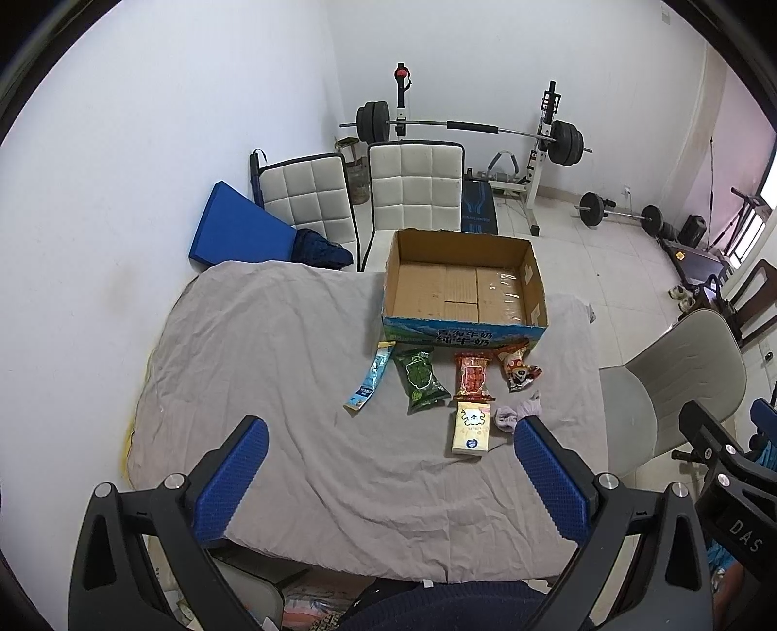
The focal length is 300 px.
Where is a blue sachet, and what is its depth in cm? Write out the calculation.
Pixel: (370, 384)
Edges: (351, 411), (391, 341)
Span in pixels = √((391 − 351)² + (411 − 341)²) = 81 px
True span ≈ 16.5 cm
Depth = focal length × true span ÷ span in pixels = 300 × 16.5 ÷ 81 = 61.1 cm
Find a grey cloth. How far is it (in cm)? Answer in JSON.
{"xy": [272, 369], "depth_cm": 60.9}
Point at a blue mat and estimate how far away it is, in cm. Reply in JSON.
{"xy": [238, 228], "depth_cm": 87.9}
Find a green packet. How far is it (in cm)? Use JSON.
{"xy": [419, 381], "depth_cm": 55.1}
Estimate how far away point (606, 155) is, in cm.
157.2
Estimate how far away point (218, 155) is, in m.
0.761
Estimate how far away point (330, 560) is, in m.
0.400
